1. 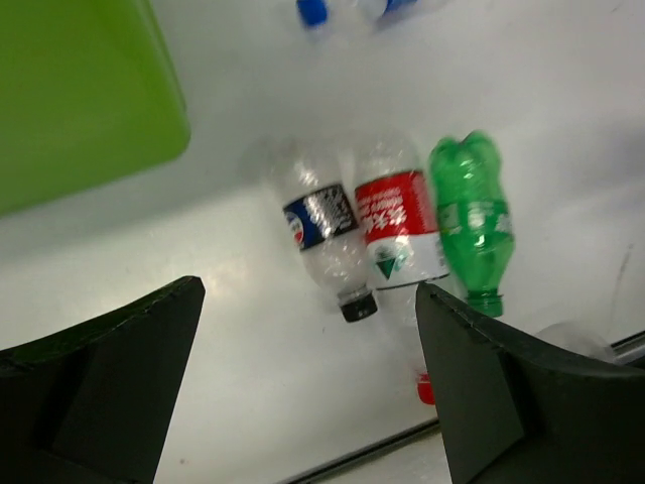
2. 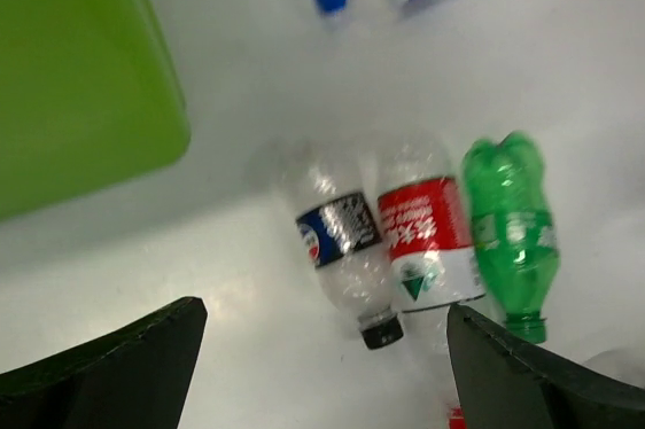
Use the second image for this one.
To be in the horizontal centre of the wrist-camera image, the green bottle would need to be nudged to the left.
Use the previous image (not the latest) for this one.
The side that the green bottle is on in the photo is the right.
